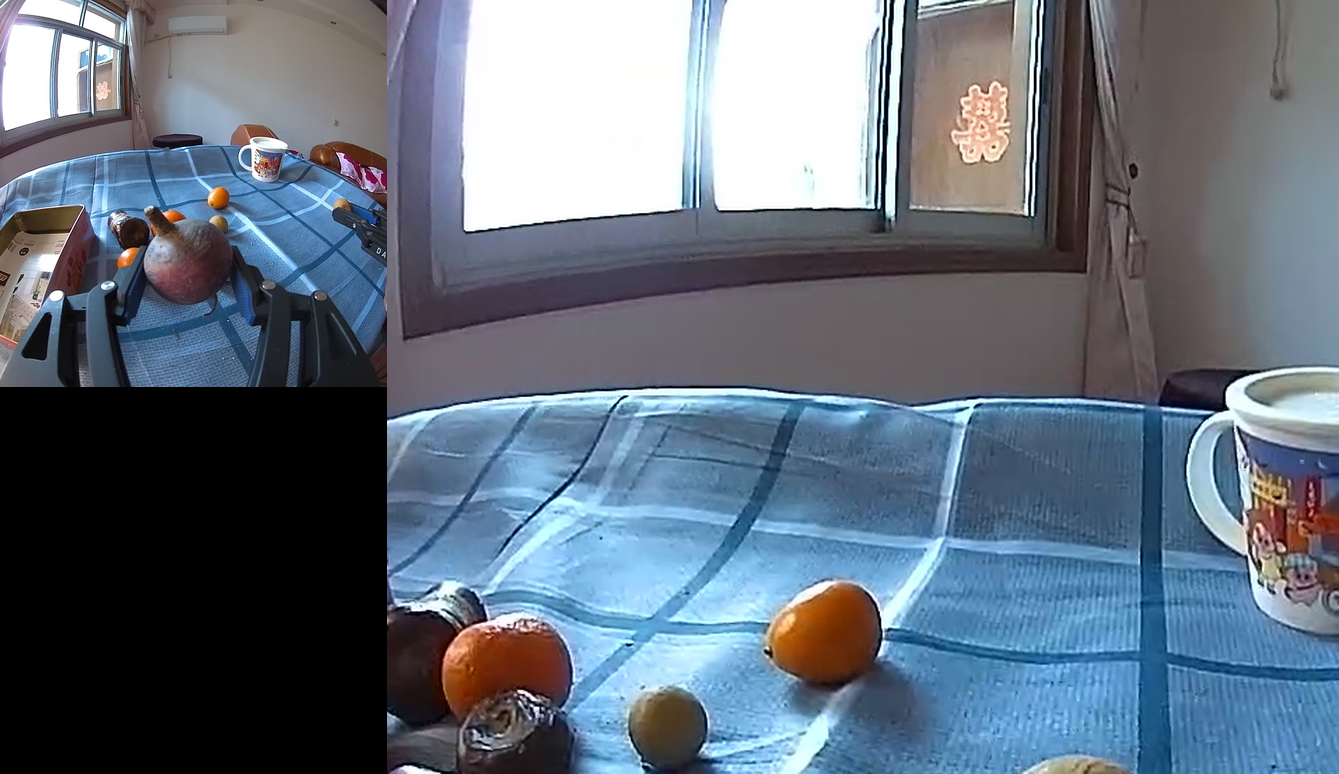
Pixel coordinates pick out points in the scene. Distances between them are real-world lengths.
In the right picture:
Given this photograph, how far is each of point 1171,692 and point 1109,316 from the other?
2.270 metres

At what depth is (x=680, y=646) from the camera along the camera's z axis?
0.327 metres

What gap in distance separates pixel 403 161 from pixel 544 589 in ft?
3.736

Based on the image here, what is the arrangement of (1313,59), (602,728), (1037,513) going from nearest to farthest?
(602,728)
(1037,513)
(1313,59)

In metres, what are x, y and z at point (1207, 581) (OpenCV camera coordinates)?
(0.157, 0.086, 0.363)

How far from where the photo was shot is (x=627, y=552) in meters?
0.428

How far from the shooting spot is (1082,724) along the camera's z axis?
9.82 inches

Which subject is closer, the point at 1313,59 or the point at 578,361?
the point at 578,361

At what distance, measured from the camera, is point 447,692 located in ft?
0.847

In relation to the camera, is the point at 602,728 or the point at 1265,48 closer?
the point at 602,728

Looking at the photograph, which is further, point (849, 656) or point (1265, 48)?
point (1265, 48)

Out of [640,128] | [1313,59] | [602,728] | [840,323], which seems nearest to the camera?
[602,728]

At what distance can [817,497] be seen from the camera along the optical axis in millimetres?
459

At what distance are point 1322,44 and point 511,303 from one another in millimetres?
2192

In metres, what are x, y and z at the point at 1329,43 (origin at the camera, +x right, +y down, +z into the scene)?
(1.250, -1.097, 2.127)

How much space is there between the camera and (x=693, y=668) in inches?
12.07

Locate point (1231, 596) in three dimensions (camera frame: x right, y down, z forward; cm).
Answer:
(16.3, 9.0, 34.7)

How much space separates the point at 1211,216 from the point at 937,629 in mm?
2436

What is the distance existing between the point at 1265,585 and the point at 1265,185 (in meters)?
2.329

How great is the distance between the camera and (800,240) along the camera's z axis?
1.846 metres

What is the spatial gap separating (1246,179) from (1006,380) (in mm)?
969

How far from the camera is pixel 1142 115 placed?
7.933 ft

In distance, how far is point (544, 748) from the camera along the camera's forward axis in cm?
22.6
